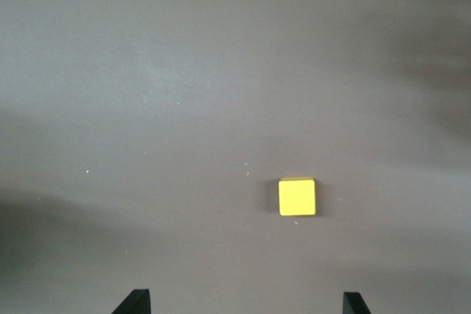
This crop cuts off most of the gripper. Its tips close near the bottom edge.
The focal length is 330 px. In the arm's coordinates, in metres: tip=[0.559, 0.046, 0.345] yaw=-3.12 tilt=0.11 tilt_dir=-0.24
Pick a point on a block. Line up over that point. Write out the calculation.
Block: pixel (297, 198)
Where the gripper would land: (284, 204)
Gap right in the image ≈ 0.019 m
Gap up in the image ≈ 0.009 m
Image right, in the arm's axes = (cos(yaw), sin(yaw)) = (cos(-3.12), sin(-3.12)) = (-1.000, -0.022)
Image up, in the arm's axes = (-sin(yaw), cos(yaw)) = (0.022, -1.000)
Move = gap right · image right + gap up · image up = 0.019 · (-1.000, -0.022) + 0.009 · (0.022, -1.000) = (-0.019, -0.009) m
Target = tip + move = (0.559, 0.046) + (-0.019, -0.009) = (0.540, 0.037) m
Length of the move = √((-0.019)² + (-0.009)²) = 0.021 m
Lined up to begin with (within 0.02 m)? 0.021 ≥ 0.02, so no
